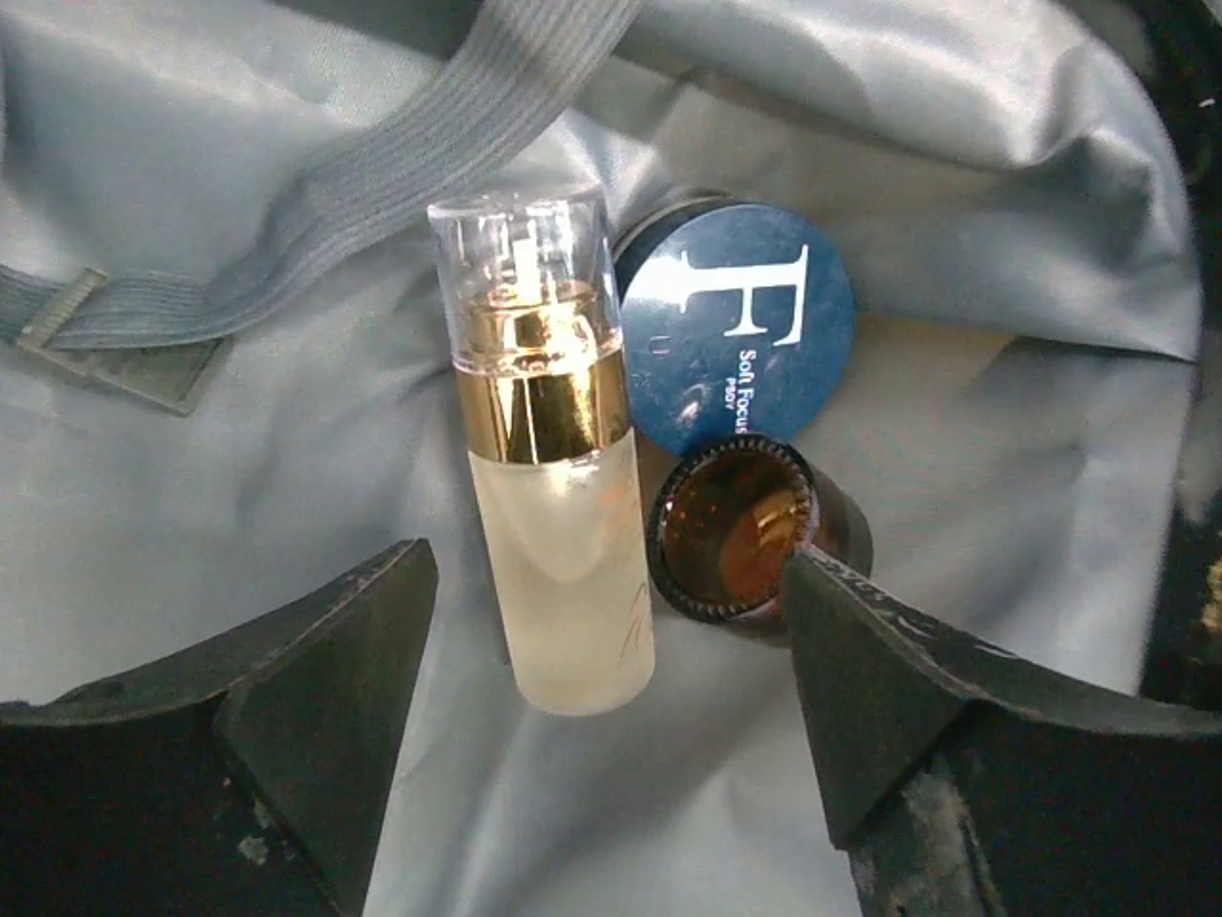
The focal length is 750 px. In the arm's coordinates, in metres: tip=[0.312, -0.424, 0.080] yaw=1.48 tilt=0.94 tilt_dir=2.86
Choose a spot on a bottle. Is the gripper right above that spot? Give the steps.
Bottle: at (524, 258)
Going straight down, the gripper lands at: (585, 555)
Offset right in the picture ≈ -0.017 m
Offset up in the picture ≈ 0.060 m
Picture right, in the arm's axes = (cos(yaw), sin(yaw)) = (cos(1.48), sin(1.48)) = (0.091, 0.996)
Picture up, in the arm's axes = (-sin(yaw), cos(yaw)) = (-0.996, 0.091)
Move = offset right * picture right + offset up * picture up = -0.017 * (0.091, 0.996) + 0.060 * (-0.996, 0.091) = (-0.061, -0.011) m
Target = tip + move = (0.312, -0.424) + (-0.061, -0.011) = (0.251, -0.435) m
Distance to move = sqrt((-0.061)^2 + (-0.011)^2) = 0.062 m
Lined up (within 0.02 m)? 0.062 >= 0.02, so no
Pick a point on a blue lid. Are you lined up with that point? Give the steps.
Blue lid: at (736, 295)
Going straight down, the gripper lands at: (585, 555)
Offset right in the picture ≈ 0.035 m
Offset up in the picture ≈ 0.061 m
Picture right, in the arm's axes = (cos(yaw), sin(yaw)) = (cos(1.48), sin(1.48)) = (0.091, 0.996)
Picture up, in the arm's axes = (-sin(yaw), cos(yaw)) = (-0.996, 0.091)
Move = offset right * picture right + offset up * picture up = 0.035 * (0.091, 0.996) + 0.061 * (-0.996, 0.091) = (-0.058, 0.040) m
Target = tip + move = (0.312, -0.424) + (-0.058, 0.040) = (0.254, -0.384) m
Distance to move = sqrt((-0.058)^2 + 0.040^2) = 0.070 m
Lined up (within 0.02 m)? 0.070 >= 0.02, so no
